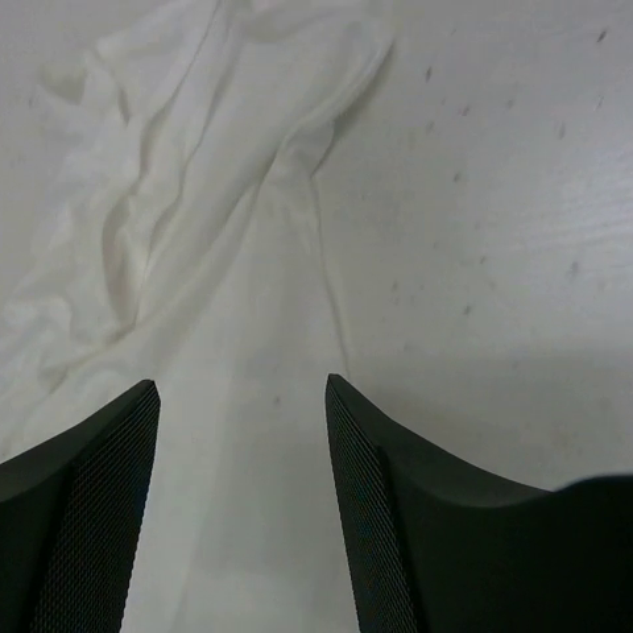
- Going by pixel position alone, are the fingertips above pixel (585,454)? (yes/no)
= Yes
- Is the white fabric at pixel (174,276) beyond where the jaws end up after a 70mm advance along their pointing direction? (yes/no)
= Yes
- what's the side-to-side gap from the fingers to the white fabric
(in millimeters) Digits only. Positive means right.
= -35
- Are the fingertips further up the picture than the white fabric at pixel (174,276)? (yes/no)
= No
